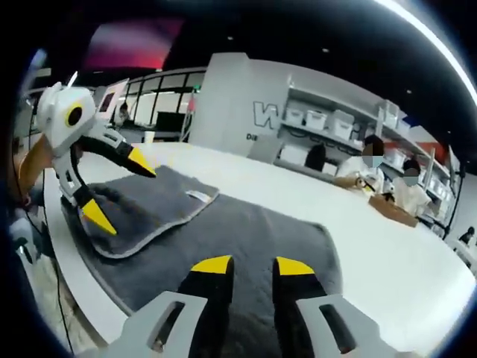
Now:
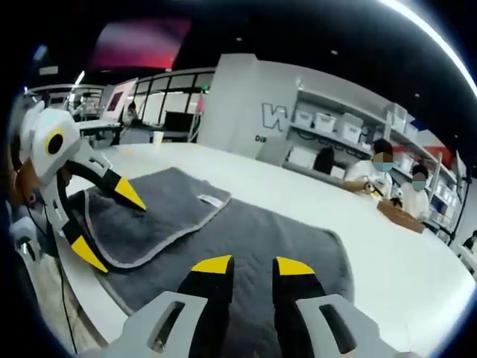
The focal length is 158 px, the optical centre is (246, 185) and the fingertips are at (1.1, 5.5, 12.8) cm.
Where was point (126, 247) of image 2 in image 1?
[115, 238]
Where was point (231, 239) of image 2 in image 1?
[219, 233]
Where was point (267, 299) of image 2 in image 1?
[262, 297]
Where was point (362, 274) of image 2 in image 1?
[351, 267]
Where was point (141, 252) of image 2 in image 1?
[131, 243]
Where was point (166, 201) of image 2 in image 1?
[155, 196]
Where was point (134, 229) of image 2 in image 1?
[124, 222]
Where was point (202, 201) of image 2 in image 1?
[190, 196]
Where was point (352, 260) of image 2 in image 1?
[340, 253]
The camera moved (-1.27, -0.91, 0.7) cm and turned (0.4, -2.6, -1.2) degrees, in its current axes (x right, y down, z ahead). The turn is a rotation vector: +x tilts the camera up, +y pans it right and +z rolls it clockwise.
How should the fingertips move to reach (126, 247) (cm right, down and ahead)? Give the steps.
Match in image 1: (115, 238)
Lens distortion: too large to triangulate
Depth ≈ 14.6 cm
Right of the camera ≈ -15.2 cm
Down from the camera ≈ 7.8 cm
Offset = (right, down, depth) − fingertips = (-15.2, 7.8, 14.6) − (1.1, 5.5, 12.8) = (-16.3, 2.3, 1.8) cm
Between the fingers? no
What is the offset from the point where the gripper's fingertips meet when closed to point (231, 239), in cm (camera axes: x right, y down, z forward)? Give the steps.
Match in image 1: (219, 233)
Lens distortion: small
Corrected for the turn = (219, 233) rotated by (-0.4, 2.6, 1.2) degrees = (225, 233)
Disparity in x = 225 − 231 = -6 px, too small to triangulate
Depth ≈ 24.2 cm
Right of the camera ≈ -2.4 cm
Down from the camera ≈ 8.6 cm
Offset = (right, down, depth) − fingertips = (-2.4, 8.6, 24.2) − (1.1, 5.5, 12.8) = (-3.5, 3.1, 11.4) cm
Between the fingers? no
